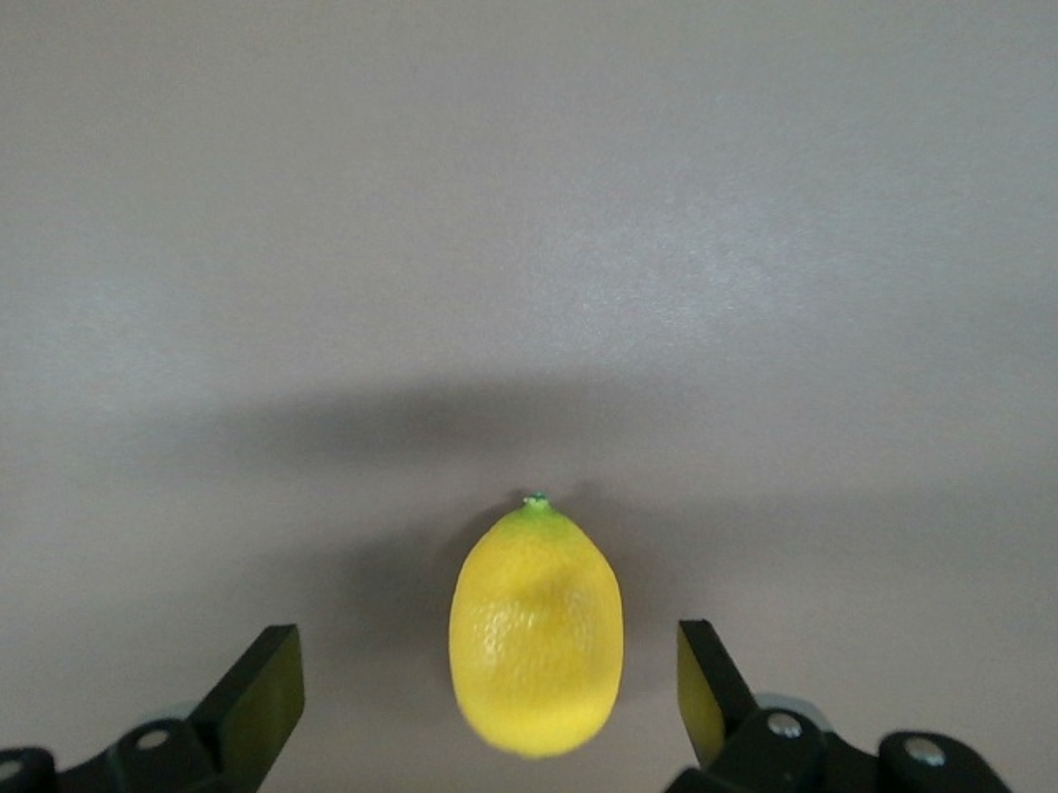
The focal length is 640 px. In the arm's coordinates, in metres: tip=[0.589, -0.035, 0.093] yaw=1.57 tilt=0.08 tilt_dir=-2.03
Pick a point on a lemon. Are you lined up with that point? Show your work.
Lemon: at (536, 628)
Spot straight below the gripper: (508, 572)
Gap right in the picture ≈ 0.010 m
Gap up in the picture ≈ -0.016 m
Picture right, in the arm's axes = (cos(yaw), sin(yaw)) = (cos(1.57), sin(1.57)) = (0.001, 1.000)
Picture up, in the arm's axes = (-sin(yaw), cos(yaw)) = (-1.000, 0.001)
Move = gap right * picture right + gap up * picture up = 0.010 * (0.001, 1.000) + (-0.016) * (-1.000, 0.001) = (0.016, 0.010) m
Target = tip + move = (0.589, -0.035) + (0.016, 0.010) = (0.605, -0.025) m
Distance to move = sqrt(0.016^2 + 0.010^2) = 0.019 m
Lined up (within 0.02 m)? 0.019 < 0.02, so yes
